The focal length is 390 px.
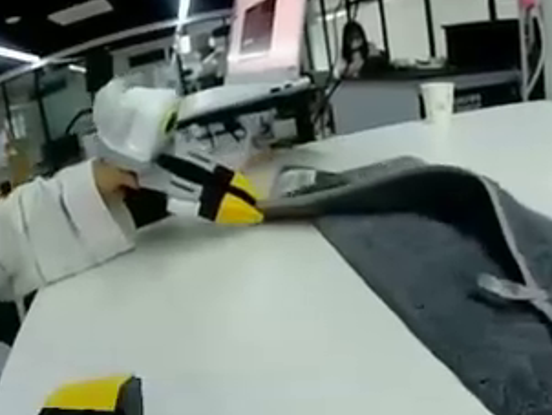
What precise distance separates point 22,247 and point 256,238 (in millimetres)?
271

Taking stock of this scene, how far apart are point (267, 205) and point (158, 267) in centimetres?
13.2

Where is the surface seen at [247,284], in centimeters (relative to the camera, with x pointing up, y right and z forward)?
(-6.1, -2.3, 30.7)

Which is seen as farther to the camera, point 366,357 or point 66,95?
point 66,95

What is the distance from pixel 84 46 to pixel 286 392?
654.0cm

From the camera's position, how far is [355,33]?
10.243ft

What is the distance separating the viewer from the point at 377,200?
35.9 cm

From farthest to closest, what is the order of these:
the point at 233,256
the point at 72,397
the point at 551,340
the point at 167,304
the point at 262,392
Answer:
the point at 233,256 > the point at 167,304 > the point at 262,392 > the point at 551,340 > the point at 72,397

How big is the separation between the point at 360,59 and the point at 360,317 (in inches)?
127.99

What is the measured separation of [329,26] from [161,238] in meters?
6.407

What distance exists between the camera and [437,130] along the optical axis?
70.3 centimetres

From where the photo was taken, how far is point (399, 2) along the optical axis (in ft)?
14.412

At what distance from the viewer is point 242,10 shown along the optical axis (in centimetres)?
77.5

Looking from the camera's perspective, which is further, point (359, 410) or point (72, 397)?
point (359, 410)

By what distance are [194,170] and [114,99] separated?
11.2 cm

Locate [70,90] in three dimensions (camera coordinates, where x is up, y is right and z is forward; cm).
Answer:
(173.1, -318.6, 510.4)

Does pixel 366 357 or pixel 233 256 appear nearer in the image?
pixel 366 357

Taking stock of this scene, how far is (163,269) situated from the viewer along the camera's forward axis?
0.363m

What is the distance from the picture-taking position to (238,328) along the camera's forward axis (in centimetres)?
25.5

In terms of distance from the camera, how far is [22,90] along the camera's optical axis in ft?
16.148

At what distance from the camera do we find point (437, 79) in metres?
2.215

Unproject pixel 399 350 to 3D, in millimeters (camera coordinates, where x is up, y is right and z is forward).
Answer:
(-82, 68, 202)

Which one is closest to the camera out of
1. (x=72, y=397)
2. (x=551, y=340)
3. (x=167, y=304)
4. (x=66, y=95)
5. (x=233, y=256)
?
(x=72, y=397)
